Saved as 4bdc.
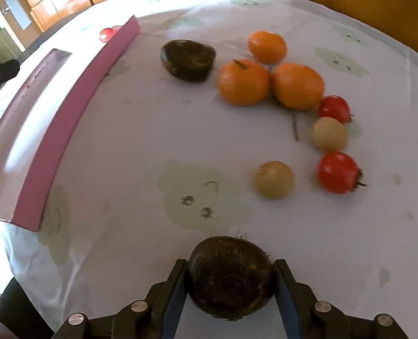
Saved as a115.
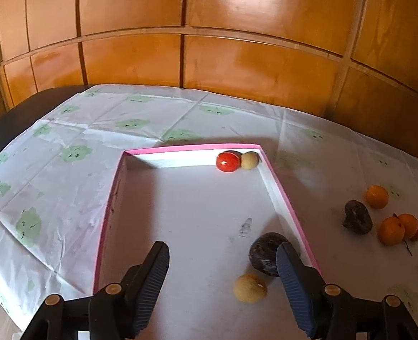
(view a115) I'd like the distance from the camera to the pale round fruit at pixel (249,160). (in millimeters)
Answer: It's roughly 284 mm from the lens.
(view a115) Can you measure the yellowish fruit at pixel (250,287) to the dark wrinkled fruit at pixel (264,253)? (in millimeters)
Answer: Around 34 mm, point to point.
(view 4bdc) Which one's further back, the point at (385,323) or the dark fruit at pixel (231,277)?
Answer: The dark fruit at pixel (231,277).
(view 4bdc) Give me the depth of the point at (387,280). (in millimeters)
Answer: Roughly 94 mm from the viewpoint.
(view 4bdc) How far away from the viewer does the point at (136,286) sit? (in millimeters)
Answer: 115 mm.
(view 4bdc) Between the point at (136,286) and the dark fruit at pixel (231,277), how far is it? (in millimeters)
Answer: About 65 mm apart.
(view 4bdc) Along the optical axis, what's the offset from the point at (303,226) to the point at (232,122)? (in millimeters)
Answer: The point at (232,122) sits 41 mm further back.
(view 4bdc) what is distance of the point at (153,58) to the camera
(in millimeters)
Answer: 219 mm or so.
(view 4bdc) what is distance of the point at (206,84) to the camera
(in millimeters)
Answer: Depth: 185 mm.
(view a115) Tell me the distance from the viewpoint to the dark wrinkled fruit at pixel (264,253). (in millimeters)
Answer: Its depth is about 172 mm.
